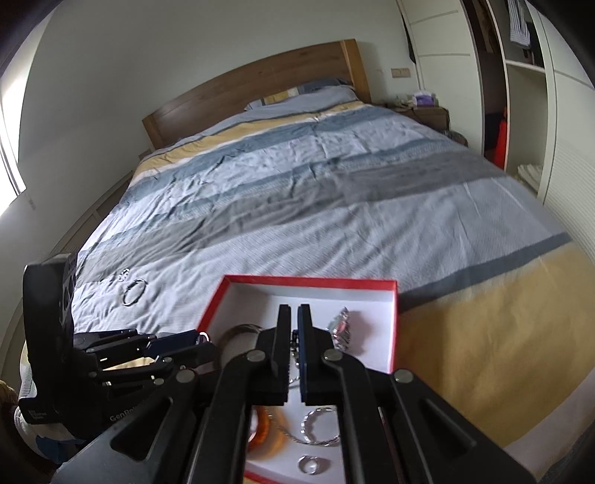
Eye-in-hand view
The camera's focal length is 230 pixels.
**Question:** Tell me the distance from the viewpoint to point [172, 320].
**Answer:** 301 millimetres

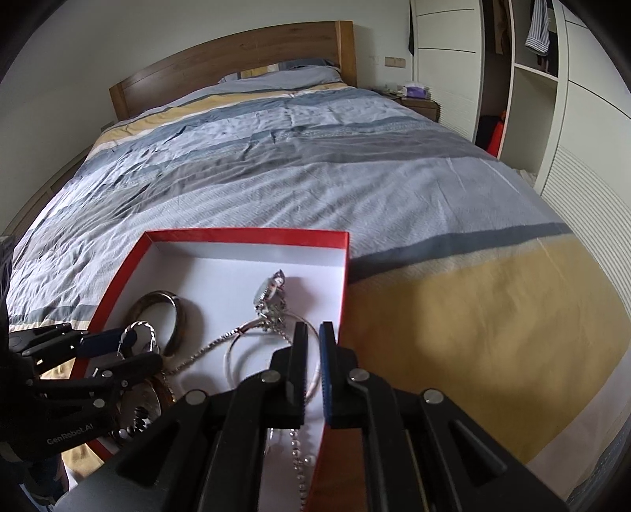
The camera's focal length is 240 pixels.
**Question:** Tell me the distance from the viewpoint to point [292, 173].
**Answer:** 307 millimetres

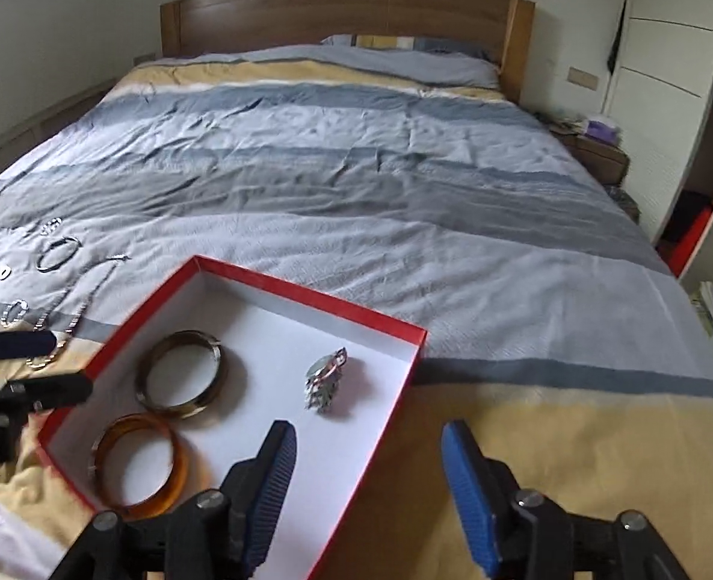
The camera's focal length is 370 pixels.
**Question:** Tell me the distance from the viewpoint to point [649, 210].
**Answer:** 1131 millimetres

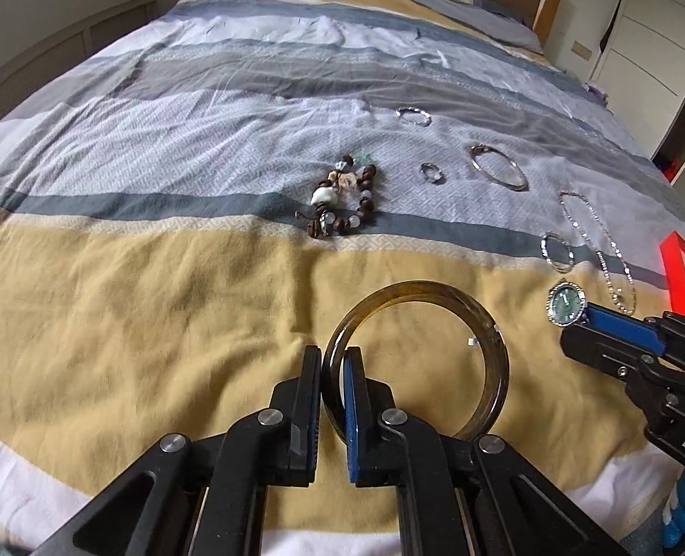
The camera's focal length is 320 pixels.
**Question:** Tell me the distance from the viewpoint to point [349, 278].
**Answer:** 184 millimetres

